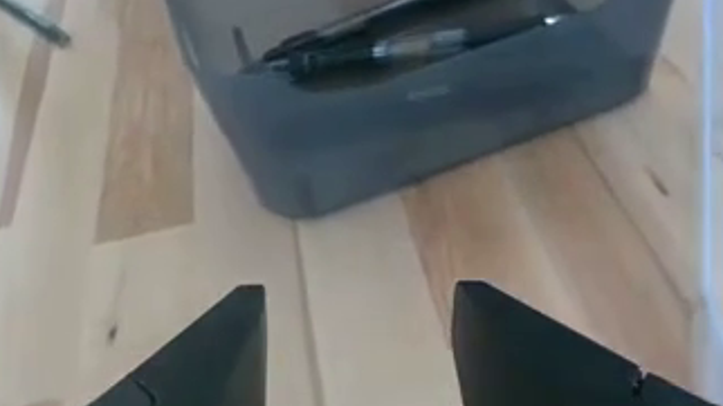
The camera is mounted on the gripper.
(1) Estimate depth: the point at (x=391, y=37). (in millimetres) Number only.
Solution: 373
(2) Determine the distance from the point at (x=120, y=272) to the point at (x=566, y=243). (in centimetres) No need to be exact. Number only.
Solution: 18
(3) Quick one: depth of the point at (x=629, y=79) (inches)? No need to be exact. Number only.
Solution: 12
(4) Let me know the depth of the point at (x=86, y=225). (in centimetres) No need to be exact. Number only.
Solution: 32
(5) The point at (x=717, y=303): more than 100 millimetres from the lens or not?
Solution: yes
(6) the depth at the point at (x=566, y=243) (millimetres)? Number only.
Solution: 273
